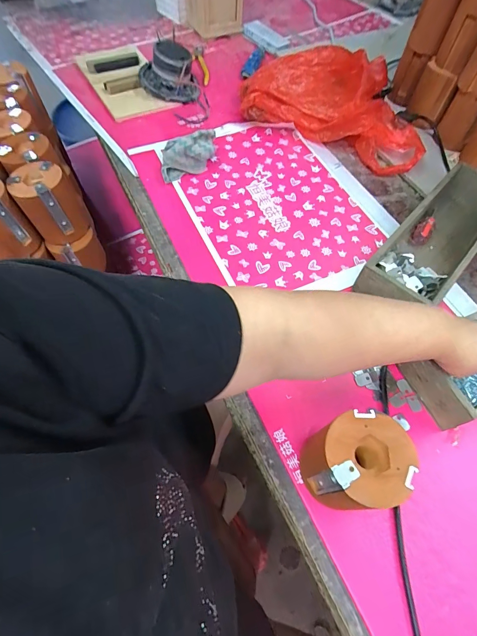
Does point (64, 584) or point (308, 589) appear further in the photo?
point (308, 589)

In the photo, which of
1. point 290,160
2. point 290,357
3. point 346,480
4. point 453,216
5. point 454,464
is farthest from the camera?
point 290,160

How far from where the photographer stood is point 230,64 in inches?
32.19

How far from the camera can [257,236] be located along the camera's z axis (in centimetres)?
53.4

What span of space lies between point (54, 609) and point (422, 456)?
0.388 m

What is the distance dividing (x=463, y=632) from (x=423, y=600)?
0.129 feet

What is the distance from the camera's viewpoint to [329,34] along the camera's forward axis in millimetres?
915

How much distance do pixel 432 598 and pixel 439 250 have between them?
449 millimetres

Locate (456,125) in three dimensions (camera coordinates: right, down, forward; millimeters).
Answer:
(420, -371, 641)

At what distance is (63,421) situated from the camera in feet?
0.469

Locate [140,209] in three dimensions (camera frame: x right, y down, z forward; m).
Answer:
(-0.160, -0.176, 0.543)

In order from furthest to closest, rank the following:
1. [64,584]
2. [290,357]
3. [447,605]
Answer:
[447,605] > [290,357] > [64,584]

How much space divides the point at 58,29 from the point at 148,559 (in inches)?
45.37

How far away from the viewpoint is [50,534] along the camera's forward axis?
4.63 inches

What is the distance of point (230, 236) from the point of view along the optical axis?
533 mm

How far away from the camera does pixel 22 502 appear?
11.4 cm

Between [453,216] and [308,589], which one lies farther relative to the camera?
[308,589]

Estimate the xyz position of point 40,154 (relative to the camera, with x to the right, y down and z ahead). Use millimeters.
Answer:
(-315, -259, 529)

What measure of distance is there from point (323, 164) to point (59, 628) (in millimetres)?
697

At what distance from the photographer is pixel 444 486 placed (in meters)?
0.366

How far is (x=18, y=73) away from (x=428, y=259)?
32.61 inches

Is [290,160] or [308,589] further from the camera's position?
[308,589]

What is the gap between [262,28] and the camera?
0.903 m
